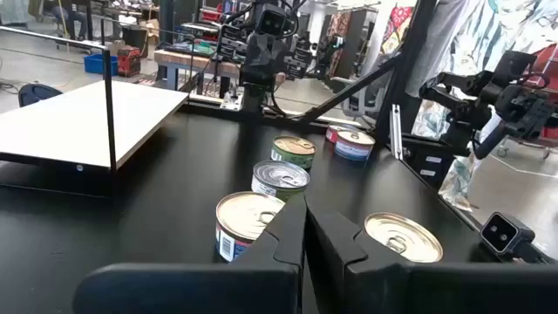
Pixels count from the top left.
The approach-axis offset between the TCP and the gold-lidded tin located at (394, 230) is 18 cm.
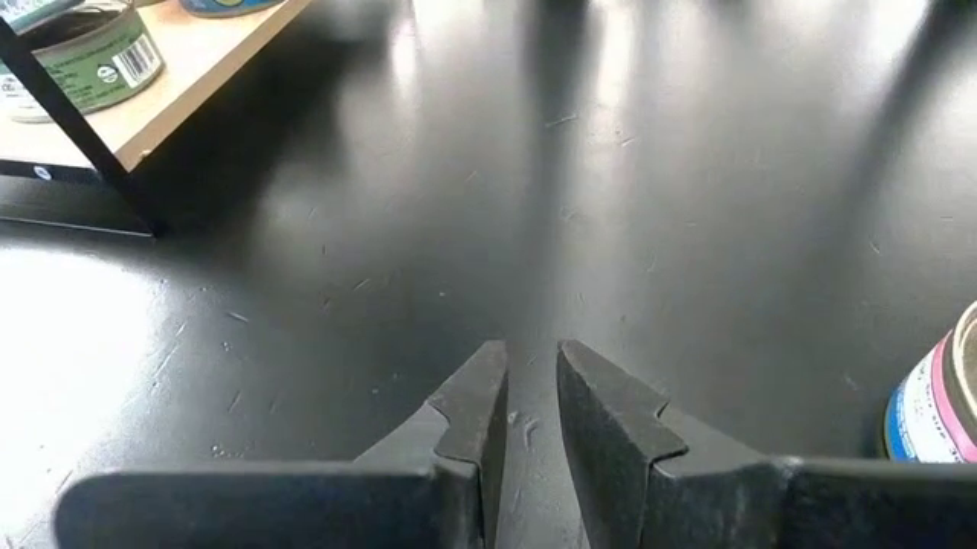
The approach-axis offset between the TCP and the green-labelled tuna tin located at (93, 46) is 17 cm.
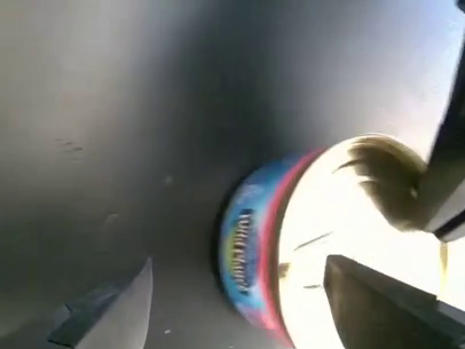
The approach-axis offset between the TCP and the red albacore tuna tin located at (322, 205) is 3 cm.
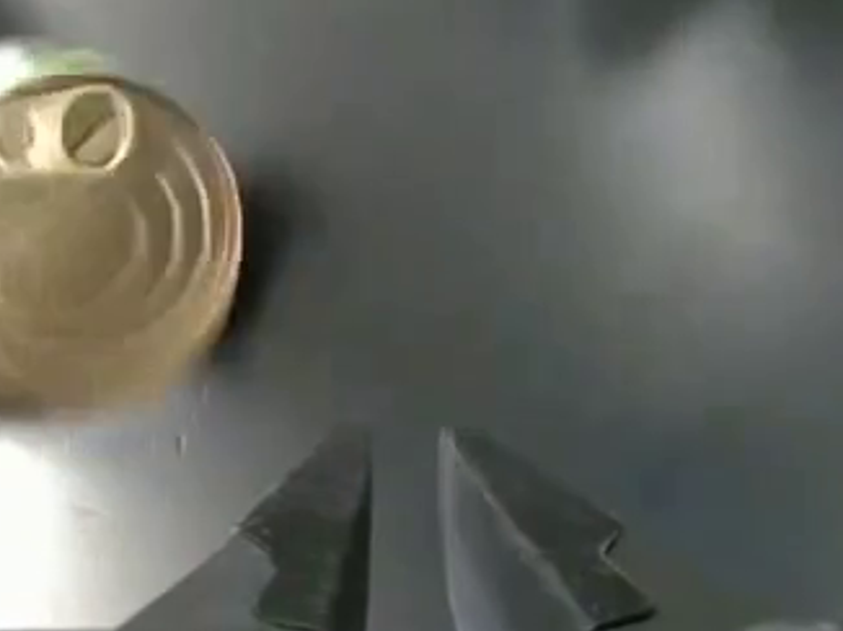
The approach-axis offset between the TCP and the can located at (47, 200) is 8 cm.
